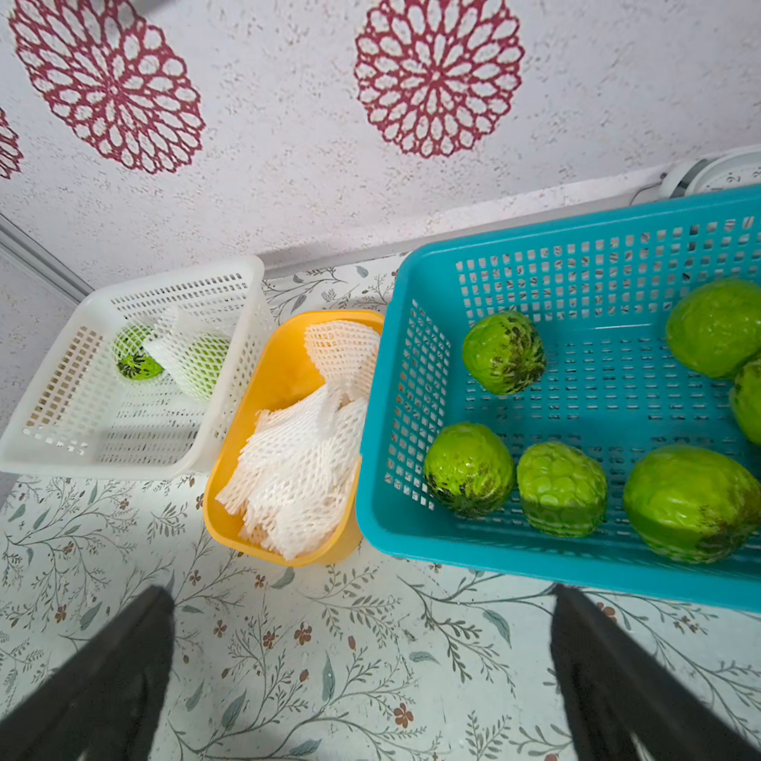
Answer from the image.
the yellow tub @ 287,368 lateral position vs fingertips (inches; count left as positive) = 3.7
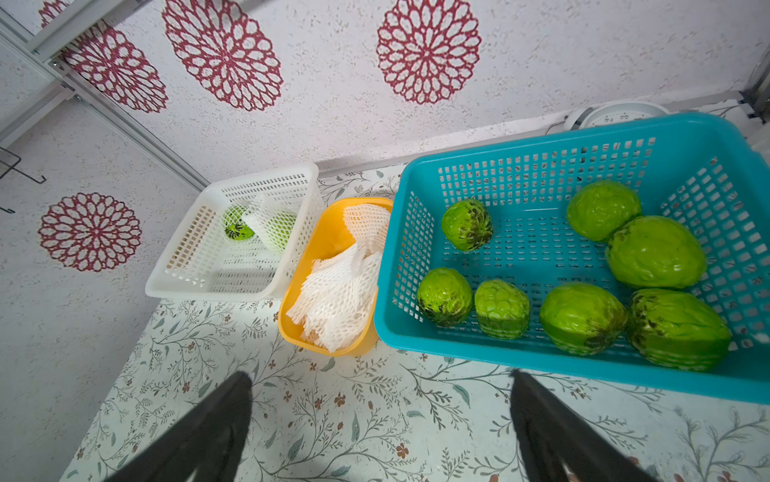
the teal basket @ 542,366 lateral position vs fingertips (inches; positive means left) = -4.5
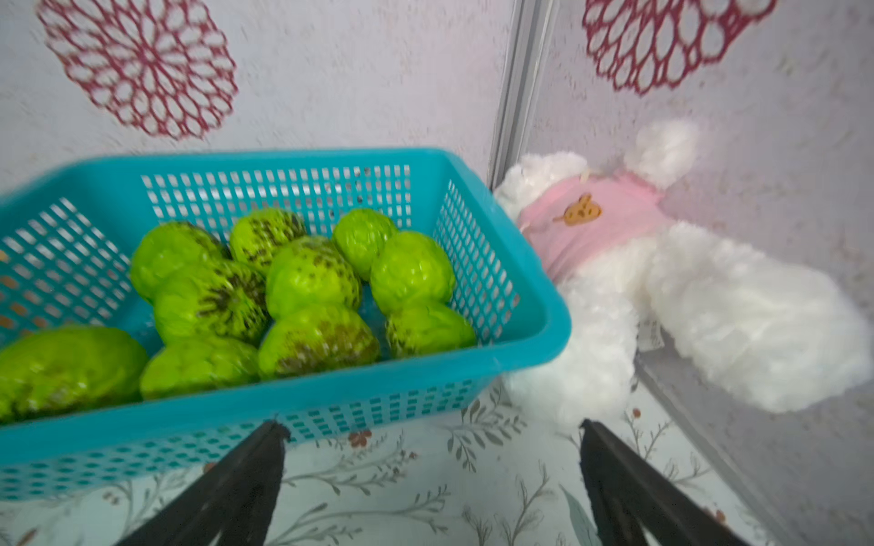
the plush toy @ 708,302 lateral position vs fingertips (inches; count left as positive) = -5.8
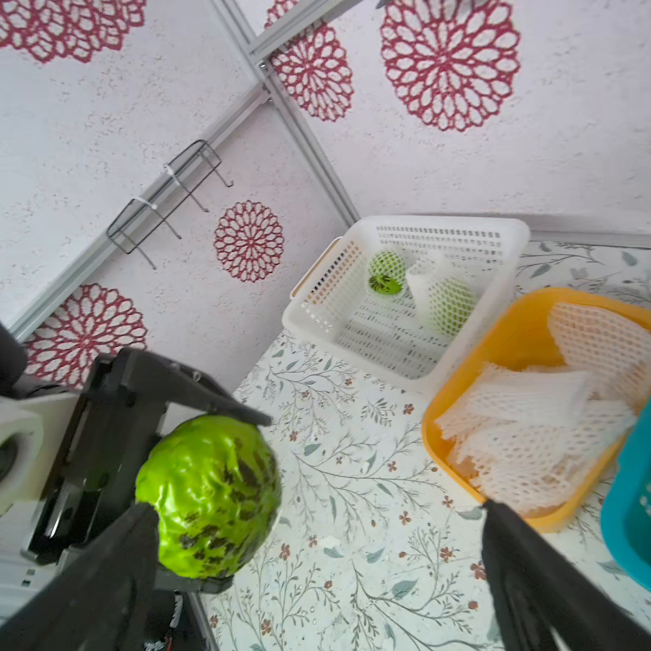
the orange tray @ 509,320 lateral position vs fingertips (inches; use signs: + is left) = -9.1
